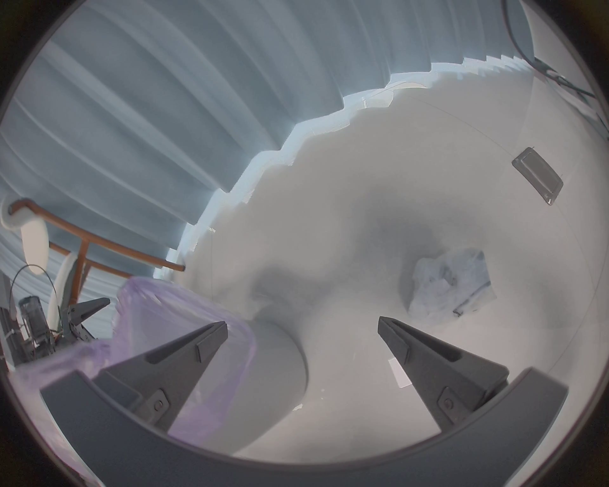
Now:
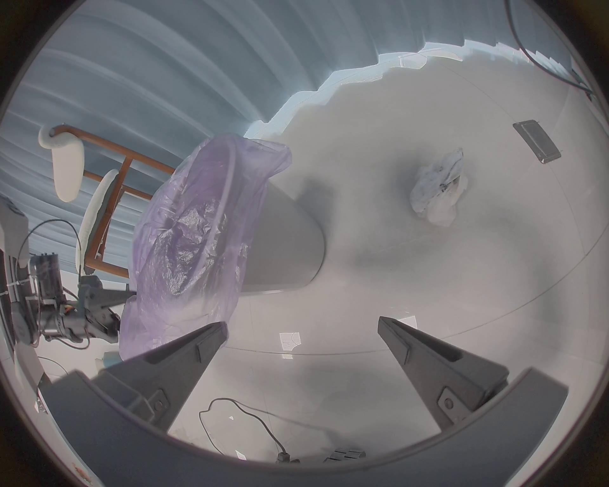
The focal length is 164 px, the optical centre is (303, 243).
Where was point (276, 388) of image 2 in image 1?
out of view
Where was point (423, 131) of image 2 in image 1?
[414, 197]
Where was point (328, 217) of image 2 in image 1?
[306, 331]
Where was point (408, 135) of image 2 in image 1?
[396, 207]
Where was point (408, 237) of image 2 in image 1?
hidden
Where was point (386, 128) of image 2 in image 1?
[366, 199]
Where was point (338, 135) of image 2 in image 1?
[308, 212]
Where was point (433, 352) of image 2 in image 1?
on the gripper
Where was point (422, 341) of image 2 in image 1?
on the gripper
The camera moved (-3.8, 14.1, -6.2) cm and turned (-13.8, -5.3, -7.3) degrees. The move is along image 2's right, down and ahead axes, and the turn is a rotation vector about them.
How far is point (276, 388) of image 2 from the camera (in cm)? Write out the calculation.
Same point in image 1: out of view, so can't triangulate
Estimated depth ≈ 30.1 cm
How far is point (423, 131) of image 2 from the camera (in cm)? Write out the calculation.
Same point in image 1: (414, 197)
Lens distortion: too large to triangulate
Estimated depth ≈ 26.8 cm
